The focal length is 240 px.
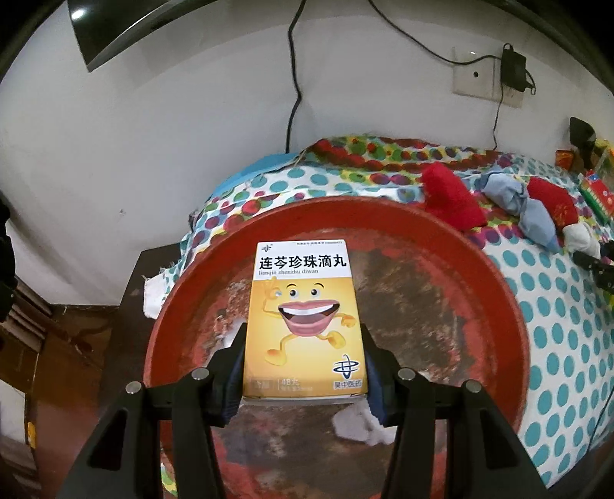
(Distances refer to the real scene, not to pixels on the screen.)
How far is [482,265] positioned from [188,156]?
46.2 cm

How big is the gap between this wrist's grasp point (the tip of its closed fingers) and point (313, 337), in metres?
0.037

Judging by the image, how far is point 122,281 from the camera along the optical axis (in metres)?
0.730

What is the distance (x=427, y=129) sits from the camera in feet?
1.019

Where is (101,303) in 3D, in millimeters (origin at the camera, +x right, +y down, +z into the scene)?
(-1129, 220, 948)

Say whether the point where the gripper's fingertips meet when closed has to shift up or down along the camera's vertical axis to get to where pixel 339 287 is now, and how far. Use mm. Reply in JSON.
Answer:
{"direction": "up", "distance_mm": 24}

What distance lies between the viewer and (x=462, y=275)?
0.631ft

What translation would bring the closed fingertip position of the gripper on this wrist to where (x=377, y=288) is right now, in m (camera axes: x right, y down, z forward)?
(0.070, -0.012, 0.081)

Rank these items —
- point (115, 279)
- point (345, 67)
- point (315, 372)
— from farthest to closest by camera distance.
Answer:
point (115, 279) > point (345, 67) > point (315, 372)

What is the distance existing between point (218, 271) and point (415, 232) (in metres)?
0.211

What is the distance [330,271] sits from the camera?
0.376 ft

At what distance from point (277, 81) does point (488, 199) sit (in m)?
0.349

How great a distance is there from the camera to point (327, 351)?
0.297ft

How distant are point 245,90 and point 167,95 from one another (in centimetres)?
13.5

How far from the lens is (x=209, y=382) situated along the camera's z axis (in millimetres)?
69

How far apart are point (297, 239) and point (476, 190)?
0.892 feet

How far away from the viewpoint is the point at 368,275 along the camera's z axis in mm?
223

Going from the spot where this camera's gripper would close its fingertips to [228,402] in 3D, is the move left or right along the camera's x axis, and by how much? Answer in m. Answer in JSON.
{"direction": "left", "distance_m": 0.024}

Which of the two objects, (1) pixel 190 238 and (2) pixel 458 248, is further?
(1) pixel 190 238

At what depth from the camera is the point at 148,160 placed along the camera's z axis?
35.7cm

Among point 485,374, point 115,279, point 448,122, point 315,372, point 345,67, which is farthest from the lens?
point 115,279

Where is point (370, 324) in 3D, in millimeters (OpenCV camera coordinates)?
(59, 52, 194)

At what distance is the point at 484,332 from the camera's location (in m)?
0.159

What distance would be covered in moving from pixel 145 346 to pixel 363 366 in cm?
47.4

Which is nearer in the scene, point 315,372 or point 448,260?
point 315,372

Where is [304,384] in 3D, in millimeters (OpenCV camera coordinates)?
(1, 46, 83)
